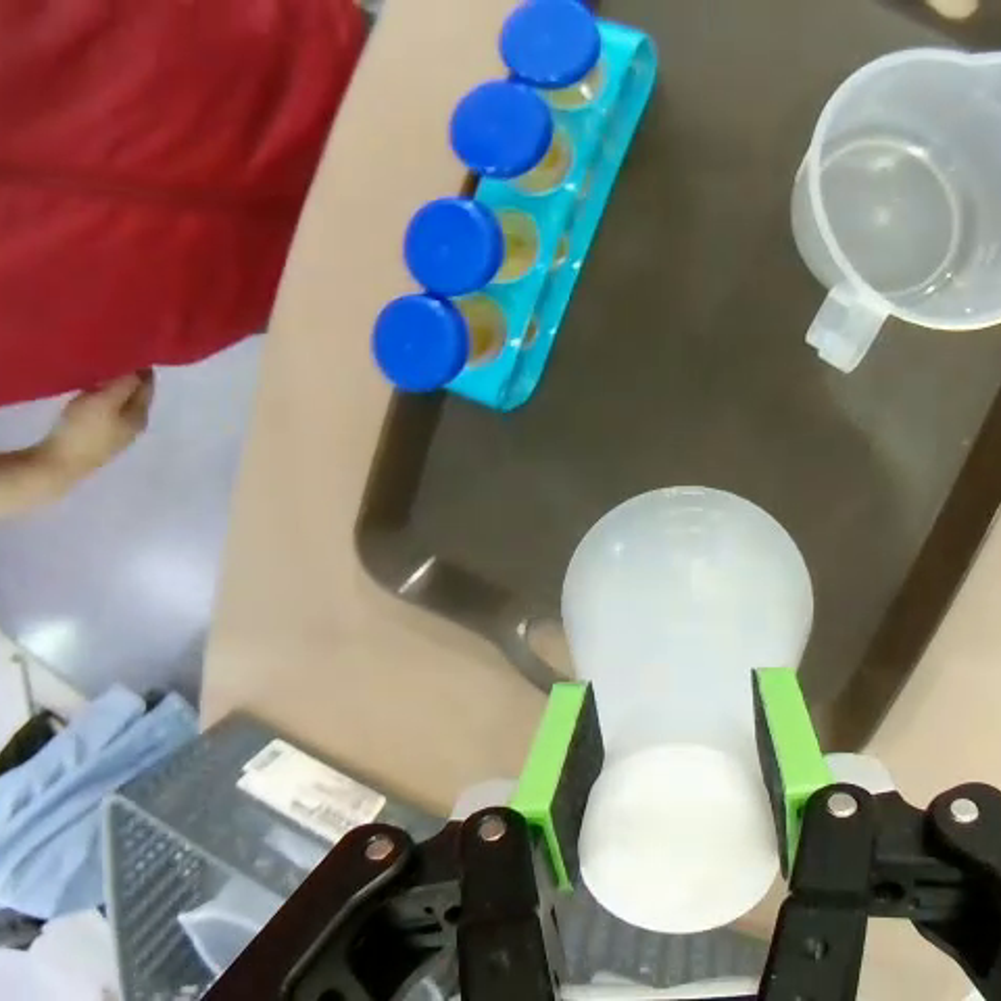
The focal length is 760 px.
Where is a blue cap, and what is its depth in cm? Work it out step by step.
Location: (420, 343)
Endpoints: (421, 295), (421, 391)
Size in the image = 391 - 295 = 96 px
Actual size ≈ 3.4 cm
Depth = focal length × actual size / size in the image = 760 × 3.4 / 96 = 26.9 cm
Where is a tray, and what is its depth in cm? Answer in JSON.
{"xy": [682, 376], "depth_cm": 35.4}
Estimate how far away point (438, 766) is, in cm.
44.5
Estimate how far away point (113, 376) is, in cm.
44.5
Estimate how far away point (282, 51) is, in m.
0.391
